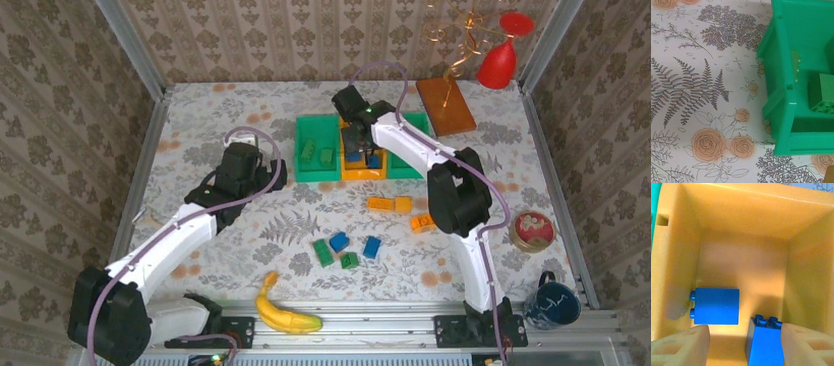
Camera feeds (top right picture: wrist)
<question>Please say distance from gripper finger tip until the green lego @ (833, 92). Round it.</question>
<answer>Close to 0.22 m.</answer>
